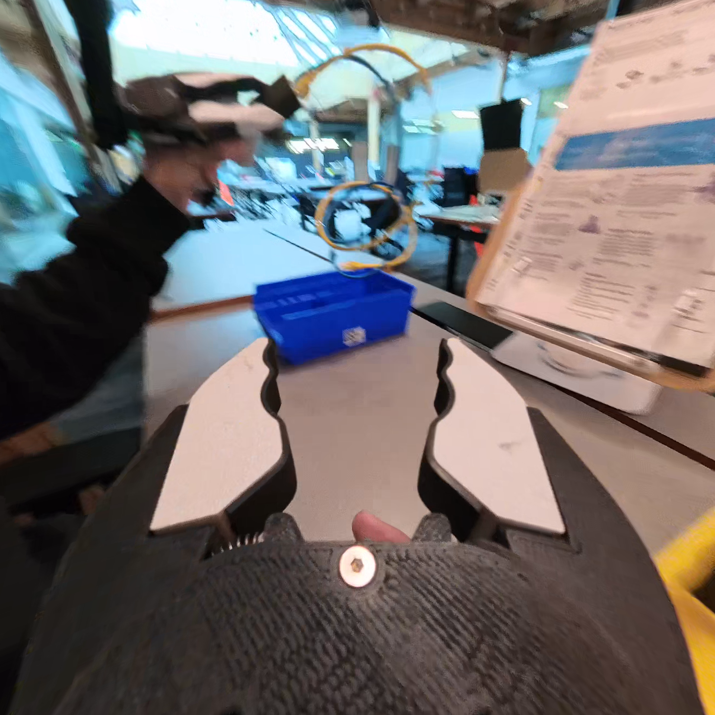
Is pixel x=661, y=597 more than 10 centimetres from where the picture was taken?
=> no
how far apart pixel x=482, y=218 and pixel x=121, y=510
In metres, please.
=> 2.330 metres
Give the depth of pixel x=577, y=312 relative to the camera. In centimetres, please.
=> 41.4 centimetres
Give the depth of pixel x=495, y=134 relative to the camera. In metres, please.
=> 1.717 metres
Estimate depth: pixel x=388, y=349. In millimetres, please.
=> 604 millimetres
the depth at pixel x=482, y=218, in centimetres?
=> 199.6 centimetres
